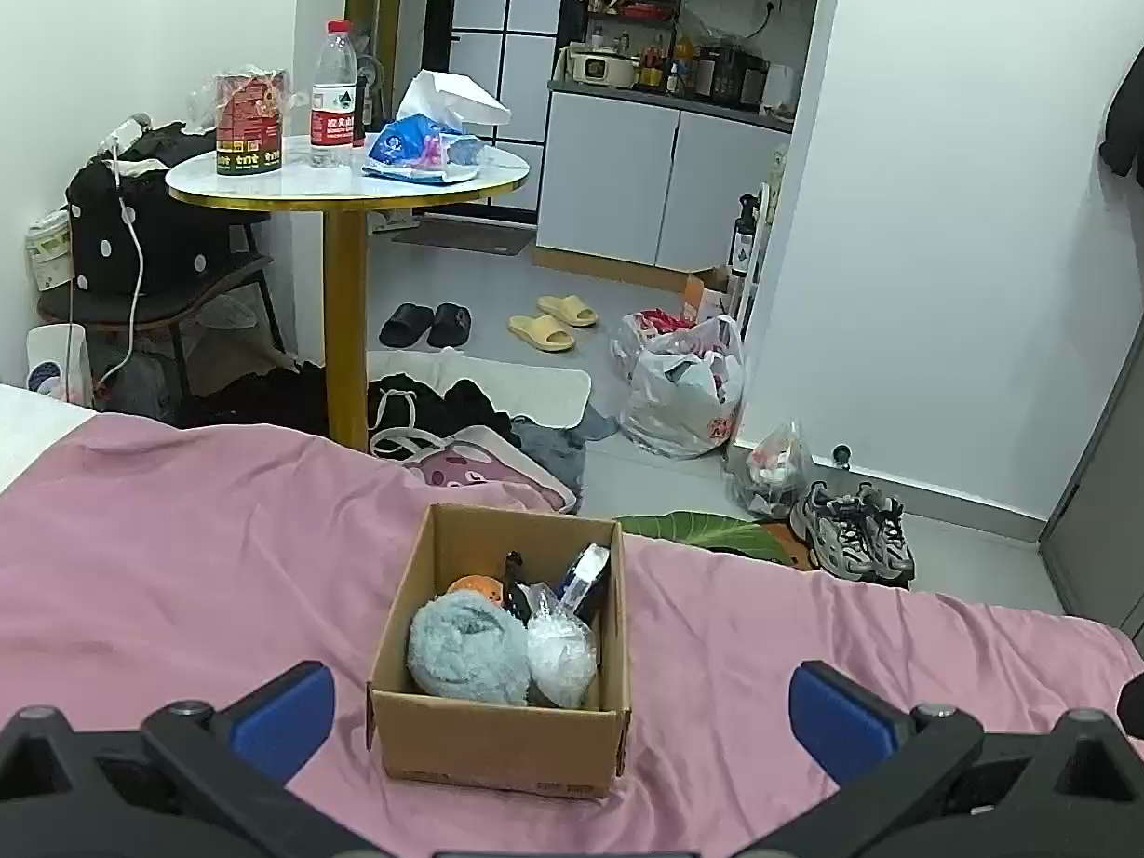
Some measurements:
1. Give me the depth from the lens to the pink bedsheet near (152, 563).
54.4cm.
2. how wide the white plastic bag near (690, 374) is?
25.6cm.
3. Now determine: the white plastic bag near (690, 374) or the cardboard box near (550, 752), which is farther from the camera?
The white plastic bag.
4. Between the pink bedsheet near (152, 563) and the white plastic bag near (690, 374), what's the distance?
118.7cm.
